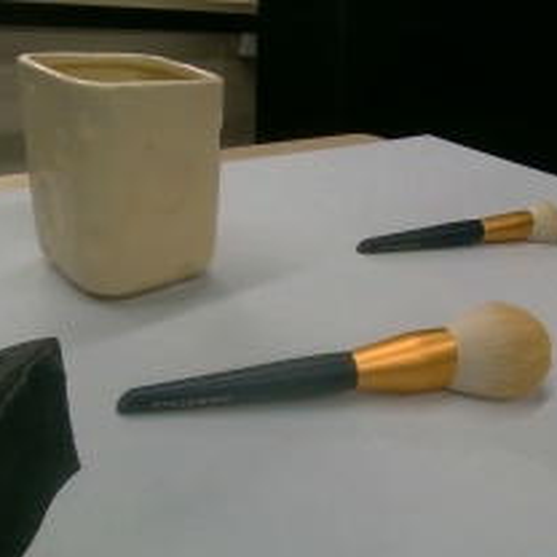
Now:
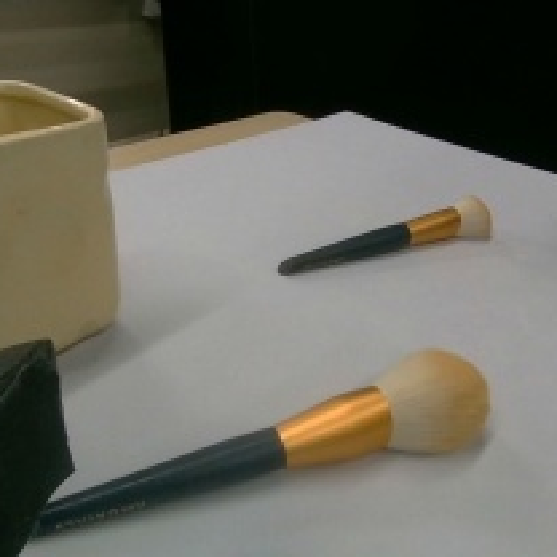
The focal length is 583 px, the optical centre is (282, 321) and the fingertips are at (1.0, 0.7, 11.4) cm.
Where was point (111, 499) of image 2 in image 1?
[202, 389]
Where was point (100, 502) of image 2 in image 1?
[192, 390]
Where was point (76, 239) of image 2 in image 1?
[188, 183]
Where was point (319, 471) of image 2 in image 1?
[386, 398]
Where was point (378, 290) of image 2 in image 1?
[450, 273]
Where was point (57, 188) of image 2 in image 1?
[179, 134]
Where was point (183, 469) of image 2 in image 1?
[267, 373]
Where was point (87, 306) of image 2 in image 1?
[190, 249]
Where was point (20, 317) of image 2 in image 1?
[136, 247]
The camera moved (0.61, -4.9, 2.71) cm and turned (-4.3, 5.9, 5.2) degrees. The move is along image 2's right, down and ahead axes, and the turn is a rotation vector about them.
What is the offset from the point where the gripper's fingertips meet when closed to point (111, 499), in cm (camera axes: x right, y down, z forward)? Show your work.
Same point in image 1: (202, 389)
Lens distortion: small
Corrected for the turn = (202, 389) rotated by (4.3, -5.9, -5.2) degrees = (145, 356)
Disparity in y = 356 - 499 = -143 px
Pixels from centre = 356 - 321 = 35 px
Depth = (focal length × move down - pixels from centre × move ahead) / disparity = (583 × (-4.9) - 35 × 2.71) / (-143) = (-2856.7 - 94.85) / (-143) = -2951.55 / (-143) = 20.6 cm
Right of the camera = (x - centre x) × depth / focal length = (111 - 282) × 20.6 / 583 = -6.0 cm
Down from the camera = (y - centre y) × depth / focal length = (499 - 321) × 20.6 / 583 = 6.3 cm
From the fingertips = (right, down, depth) - fingertips = (-6.0, 6.3, 20.6) - (1.0, 0.7, 11.4) = (-7.0, 5.6, 9.2) cm
Would closing now pinch that exact spot? no
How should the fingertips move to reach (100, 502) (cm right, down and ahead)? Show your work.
Same point in image 1: (192, 390)
Lens distortion: small
Corrected for the turn = (192, 390) rotated by (4.3, -5.9, -5.2) degrees = (135, 358)
Disparity in y = 358 - 502 = -144 px
Pixels from centre = 358 - 321 = 37 px
Depth = (focal length × move down - pixels from centre × move ahead) / disparity = (583 × (-4.9) - 37 × 2.71) / (-144) = (-2856.7 - 100.27) / (-144) = -2956.97 / (-144) = 20.5 cm
Right of the camera = (x - centre x) × depth / focal length = (100 - 282) × 20.5 / 583 = -6.4 cm
Down from the camera = (y - centre y) × depth / focal length = (502 - 321) × 20.5 / 583 = 6.4 cm
From the fingertips = (right, down, depth) - fingertips = (-6.4, 6.4, 20.5) - (1.0, 0.7, 11.4) = (-7.4, 5.7, 9.1) cm
Would closing now pinch that exact spot? no
